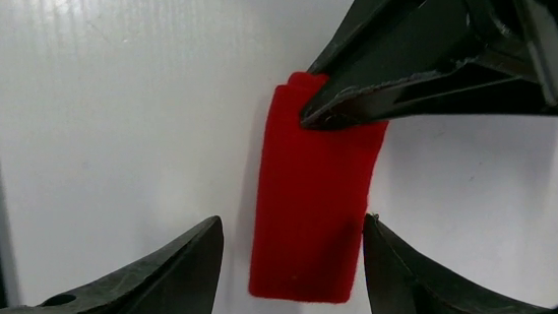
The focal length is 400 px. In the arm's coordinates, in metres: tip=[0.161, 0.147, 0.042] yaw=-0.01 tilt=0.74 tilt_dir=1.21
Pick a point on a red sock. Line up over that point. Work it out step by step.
Red sock: pixel (315, 173)
Where the gripper would land: (284, 218)
Gap right in the picture: about 0.013 m
Gap up in the picture: about 0.017 m
Picture right, in the arm's axes = (cos(yaw), sin(yaw)) = (cos(-0.01), sin(-0.01)) = (1.000, -0.010)
Picture up, in the arm's axes = (-sin(yaw), cos(yaw)) = (0.010, 1.000)
Move = gap right * picture right + gap up * picture up = 0.013 * (1.000, -0.010) + 0.017 * (0.010, 1.000) = (0.013, 0.017) m
Goal = tip + move = (0.161, 0.147) + (0.013, 0.017) = (0.174, 0.164) m
Length of the move = sqrt(0.013^2 + 0.017^2) = 0.021 m
Lined up already (within 0.02 m)? 0.021 >= 0.02, so no
